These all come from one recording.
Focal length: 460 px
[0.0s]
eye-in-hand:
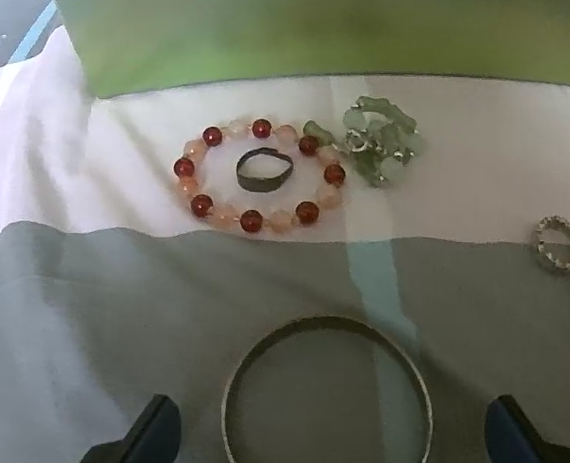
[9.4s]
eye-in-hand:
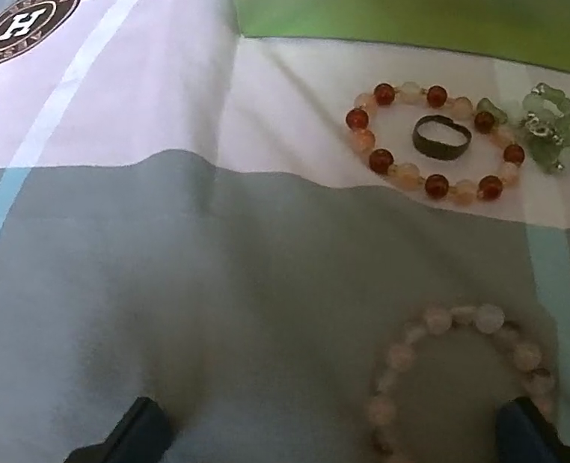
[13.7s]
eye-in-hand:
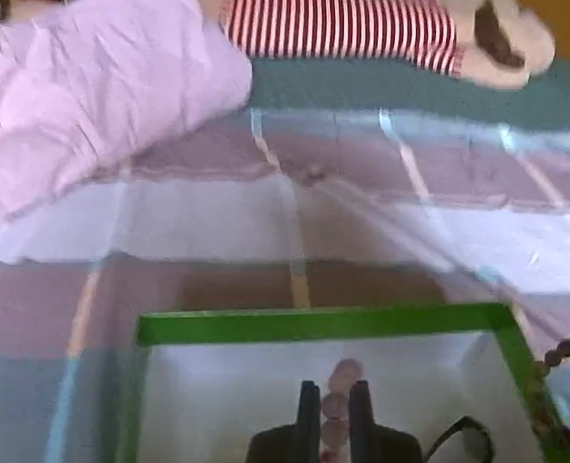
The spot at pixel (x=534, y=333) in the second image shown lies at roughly 4.5 inches from the camera.
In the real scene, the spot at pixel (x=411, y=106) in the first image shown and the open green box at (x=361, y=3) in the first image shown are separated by 1.9 inches, point to point.
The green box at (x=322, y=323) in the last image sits 12.3 inches from the camera.
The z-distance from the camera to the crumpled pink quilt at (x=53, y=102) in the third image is 19.7 inches.
